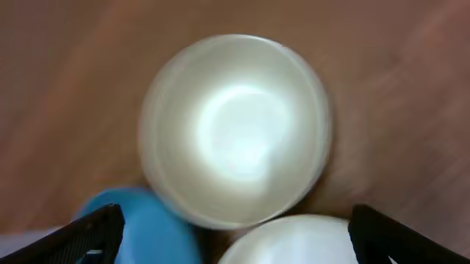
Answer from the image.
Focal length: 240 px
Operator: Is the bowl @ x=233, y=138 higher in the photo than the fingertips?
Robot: yes
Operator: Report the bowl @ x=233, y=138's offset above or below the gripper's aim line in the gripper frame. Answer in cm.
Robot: 5.0 down
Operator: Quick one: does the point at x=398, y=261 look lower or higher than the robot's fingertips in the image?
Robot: lower
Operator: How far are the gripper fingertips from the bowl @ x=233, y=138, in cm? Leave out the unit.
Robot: 17.9
